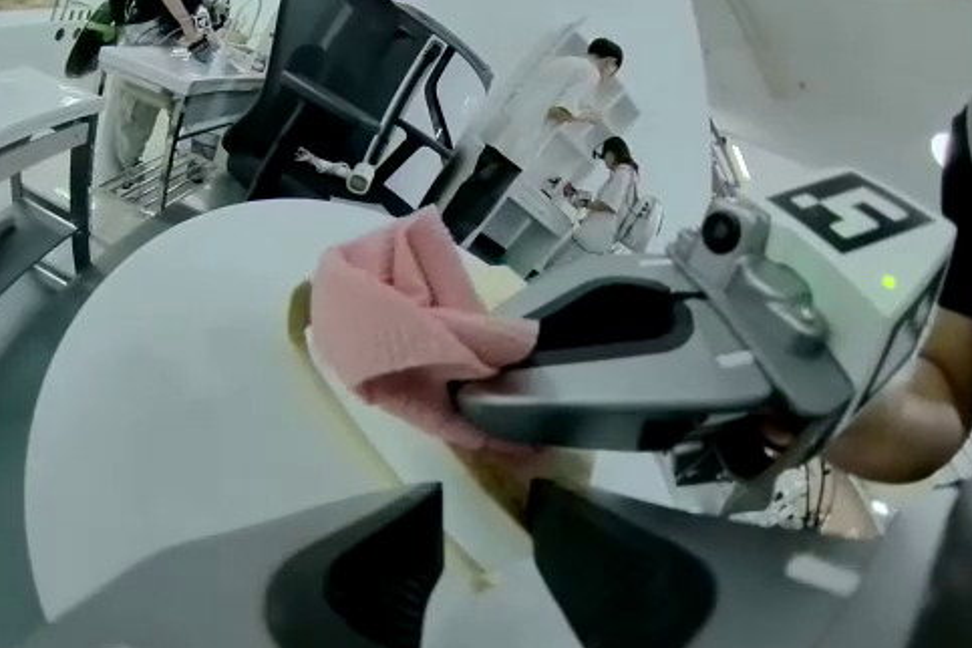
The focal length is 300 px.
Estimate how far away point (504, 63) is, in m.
1.850
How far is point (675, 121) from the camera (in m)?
2.323
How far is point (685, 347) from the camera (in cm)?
10.8
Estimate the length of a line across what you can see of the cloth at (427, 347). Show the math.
Physical span: about 5.7 cm
Opposite edges: (368, 401), (480, 300)
Span in pixels = sqrt((480 - 368)^2 + (401 - 300)^2) = 151 px
